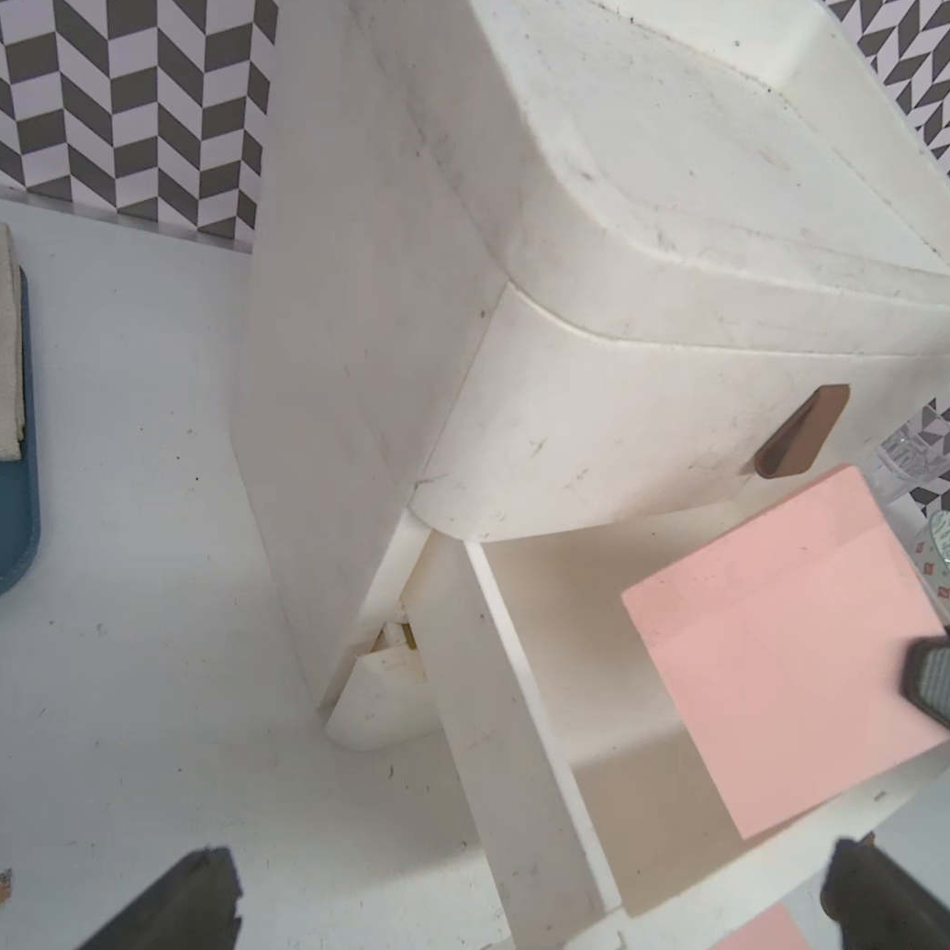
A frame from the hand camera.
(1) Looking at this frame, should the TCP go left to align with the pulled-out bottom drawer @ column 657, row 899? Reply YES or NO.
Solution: NO.
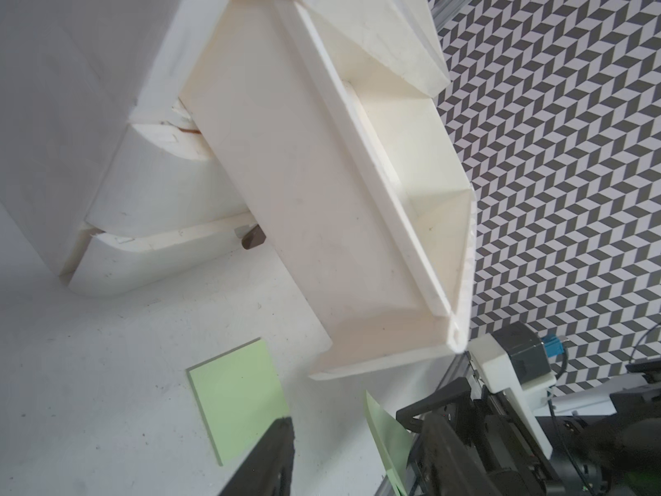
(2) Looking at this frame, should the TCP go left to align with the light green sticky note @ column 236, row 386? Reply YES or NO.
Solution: YES.
